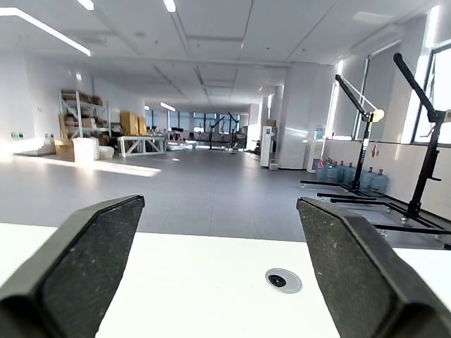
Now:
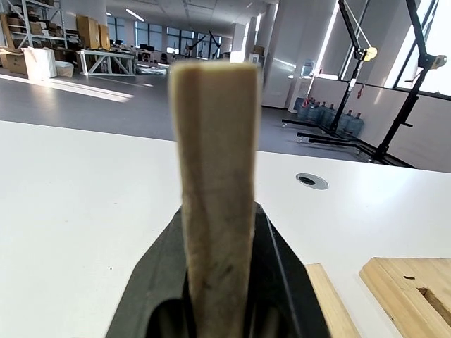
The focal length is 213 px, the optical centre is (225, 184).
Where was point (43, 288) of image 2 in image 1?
out of view
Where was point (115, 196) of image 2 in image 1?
hidden
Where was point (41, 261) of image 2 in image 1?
out of view
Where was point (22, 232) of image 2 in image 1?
out of view
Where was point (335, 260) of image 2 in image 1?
out of view
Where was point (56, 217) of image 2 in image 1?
out of view
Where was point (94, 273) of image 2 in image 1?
out of view
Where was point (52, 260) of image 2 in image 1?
out of view
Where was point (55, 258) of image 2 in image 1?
out of view
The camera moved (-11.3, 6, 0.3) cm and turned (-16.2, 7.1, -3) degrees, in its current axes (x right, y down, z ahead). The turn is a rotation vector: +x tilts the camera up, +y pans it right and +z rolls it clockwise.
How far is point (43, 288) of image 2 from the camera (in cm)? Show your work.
In image 1: out of view, so can't triangulate
Depth ~ 15.7 cm
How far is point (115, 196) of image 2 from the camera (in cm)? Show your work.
In image 1: hidden, so can't triangulate
Depth ~ 26.2 cm
